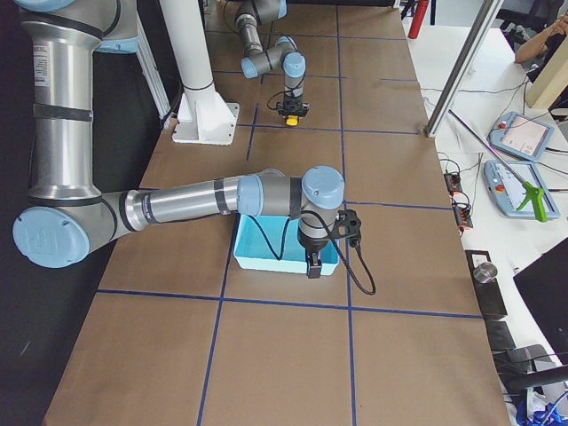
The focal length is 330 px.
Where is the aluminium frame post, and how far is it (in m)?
(461, 70), 1.174 m
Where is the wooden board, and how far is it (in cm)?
(551, 80), 159.7 cm
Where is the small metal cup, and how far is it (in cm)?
(485, 272), 109.1 cm
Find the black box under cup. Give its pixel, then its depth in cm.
(490, 299), 106.2 cm
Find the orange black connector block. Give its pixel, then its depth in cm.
(462, 212), 128.5 cm
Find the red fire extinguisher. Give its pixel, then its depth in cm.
(420, 12), 199.0 cm
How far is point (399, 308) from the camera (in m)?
1.007
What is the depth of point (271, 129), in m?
1.468
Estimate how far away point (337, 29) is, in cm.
197.7
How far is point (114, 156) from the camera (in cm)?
126.3
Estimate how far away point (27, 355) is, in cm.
89.7
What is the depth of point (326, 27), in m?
1.990
